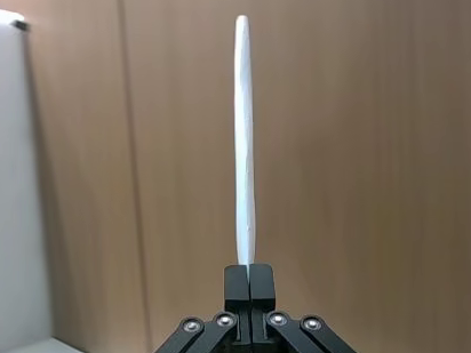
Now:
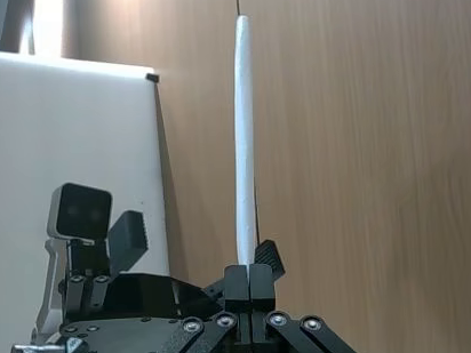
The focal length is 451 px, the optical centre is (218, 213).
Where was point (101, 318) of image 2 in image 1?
moved
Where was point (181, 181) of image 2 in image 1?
[56, 142]
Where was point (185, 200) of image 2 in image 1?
[61, 162]
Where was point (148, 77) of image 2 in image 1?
[15, 24]
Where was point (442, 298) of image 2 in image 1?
[309, 258]
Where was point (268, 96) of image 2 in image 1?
[149, 57]
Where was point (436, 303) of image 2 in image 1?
[303, 262]
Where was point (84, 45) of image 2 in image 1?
out of view
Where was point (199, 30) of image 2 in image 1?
out of view
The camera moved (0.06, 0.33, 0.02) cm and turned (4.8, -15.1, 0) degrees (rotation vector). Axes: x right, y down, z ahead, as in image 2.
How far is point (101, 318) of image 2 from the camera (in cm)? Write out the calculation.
Match in image 1: it moved, so can't triangulate
Estimated depth ~ 22.5 cm
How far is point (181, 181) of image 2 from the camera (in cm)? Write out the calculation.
Match in image 1: (56, 142)
Lens distortion: small
With the camera's turn undone = (56, 142) rotated by (-4.8, 15.1, 0) degrees = (182, 183)
Shift in y = 183 - 181 = 2 px, too small to triangulate
Estimated depth ~ 88.8 cm
